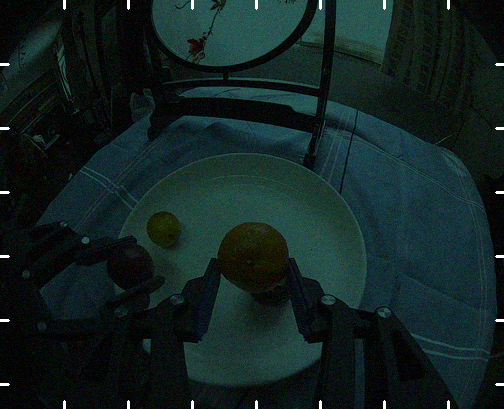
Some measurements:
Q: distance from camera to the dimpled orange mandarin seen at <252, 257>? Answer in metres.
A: 0.101 m
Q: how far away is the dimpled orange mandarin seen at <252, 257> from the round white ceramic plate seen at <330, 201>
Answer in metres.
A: 0.139 m
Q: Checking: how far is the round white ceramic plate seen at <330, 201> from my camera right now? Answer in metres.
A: 0.203 m
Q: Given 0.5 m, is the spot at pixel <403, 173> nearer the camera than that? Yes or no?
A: Yes
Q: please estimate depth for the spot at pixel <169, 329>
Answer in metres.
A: 0.058 m
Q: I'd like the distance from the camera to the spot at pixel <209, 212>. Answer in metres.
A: 0.228 m
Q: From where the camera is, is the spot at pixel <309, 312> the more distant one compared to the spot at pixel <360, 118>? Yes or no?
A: No
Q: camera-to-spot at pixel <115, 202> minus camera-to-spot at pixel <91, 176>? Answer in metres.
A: -0.055 m
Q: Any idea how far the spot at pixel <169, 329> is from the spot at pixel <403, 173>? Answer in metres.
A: 0.392 m
